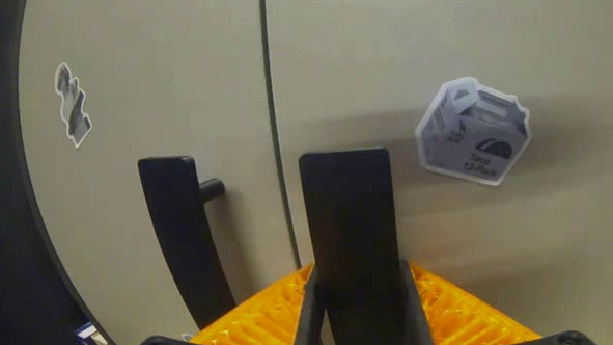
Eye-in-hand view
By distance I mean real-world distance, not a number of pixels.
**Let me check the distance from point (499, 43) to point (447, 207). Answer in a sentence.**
The 3D distance between point (499, 43) and point (447, 207) comes to 3.3 inches.

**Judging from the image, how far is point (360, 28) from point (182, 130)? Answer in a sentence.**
Measured in 3D, the distance from point (360, 28) to point (182, 130) is 4.1 inches.

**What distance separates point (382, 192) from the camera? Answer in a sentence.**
Point (382, 192) appears at a camera distance of 4.2 inches.

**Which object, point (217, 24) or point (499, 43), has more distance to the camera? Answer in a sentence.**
Comparing point (217, 24) with point (499, 43), the object at greater depth is point (217, 24).

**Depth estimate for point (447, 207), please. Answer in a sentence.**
The photo places point (447, 207) at a depth of 5.3 inches.

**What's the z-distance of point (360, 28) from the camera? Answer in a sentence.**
As far as I can tell, point (360, 28) is 4.9 inches from the camera.

